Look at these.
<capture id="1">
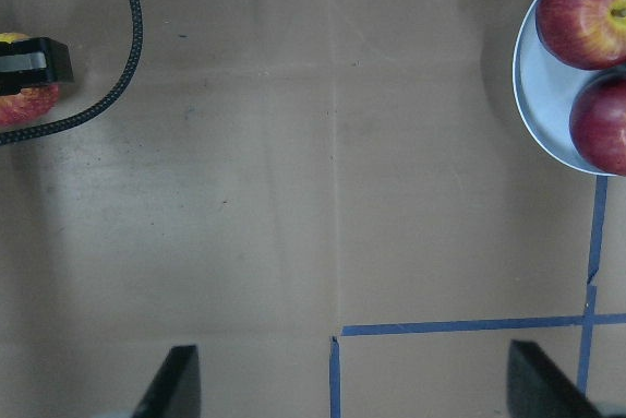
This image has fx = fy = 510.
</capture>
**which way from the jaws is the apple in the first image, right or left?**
Right

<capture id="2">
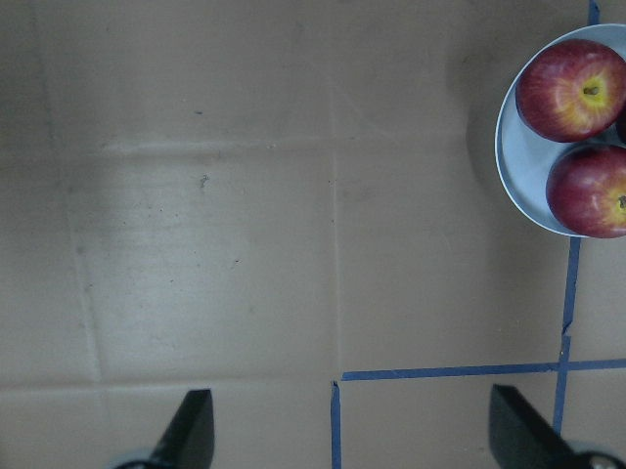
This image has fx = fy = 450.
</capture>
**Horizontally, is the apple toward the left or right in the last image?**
Right

